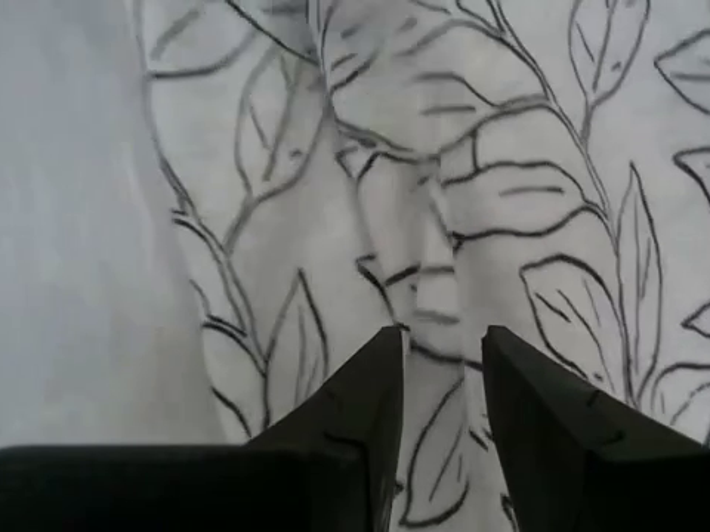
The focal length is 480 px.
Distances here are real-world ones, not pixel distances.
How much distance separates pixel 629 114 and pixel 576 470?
0.115 metres

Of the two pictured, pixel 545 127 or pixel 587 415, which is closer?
pixel 587 415

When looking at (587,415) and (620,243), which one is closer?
(587,415)

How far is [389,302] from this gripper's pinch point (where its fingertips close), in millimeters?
20

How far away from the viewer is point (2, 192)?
0.132 meters

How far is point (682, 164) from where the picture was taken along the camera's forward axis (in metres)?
0.134

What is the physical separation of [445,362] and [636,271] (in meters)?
0.063

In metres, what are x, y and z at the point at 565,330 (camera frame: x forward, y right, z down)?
(0.121, 0.055, 0.017)

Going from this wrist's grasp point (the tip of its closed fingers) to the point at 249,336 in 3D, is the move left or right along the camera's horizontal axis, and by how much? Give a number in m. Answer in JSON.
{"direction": "left", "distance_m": 0.046}

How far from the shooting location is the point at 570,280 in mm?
123

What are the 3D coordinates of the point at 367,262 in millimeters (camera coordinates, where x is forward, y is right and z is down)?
(124, 4, -1)

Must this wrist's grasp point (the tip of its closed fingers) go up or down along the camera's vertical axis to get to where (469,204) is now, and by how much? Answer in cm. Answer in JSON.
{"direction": "up", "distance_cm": 3.5}

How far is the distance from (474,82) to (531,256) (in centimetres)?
4.9

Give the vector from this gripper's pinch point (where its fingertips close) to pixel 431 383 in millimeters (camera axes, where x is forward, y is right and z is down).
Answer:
(10, -1, 10)

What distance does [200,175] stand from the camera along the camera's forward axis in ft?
0.416

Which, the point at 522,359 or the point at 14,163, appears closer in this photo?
the point at 522,359

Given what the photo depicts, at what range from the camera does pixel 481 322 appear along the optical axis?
0.120 m

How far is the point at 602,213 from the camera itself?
0.128 meters

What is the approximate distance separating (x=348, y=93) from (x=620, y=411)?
0.098m

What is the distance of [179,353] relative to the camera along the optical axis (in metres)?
0.129

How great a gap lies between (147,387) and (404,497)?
7.2cm

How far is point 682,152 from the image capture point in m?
0.134

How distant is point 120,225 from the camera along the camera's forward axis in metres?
0.132

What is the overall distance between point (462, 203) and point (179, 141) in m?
0.075

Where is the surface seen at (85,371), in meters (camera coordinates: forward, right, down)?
(0.129, -0.069, 0.027)
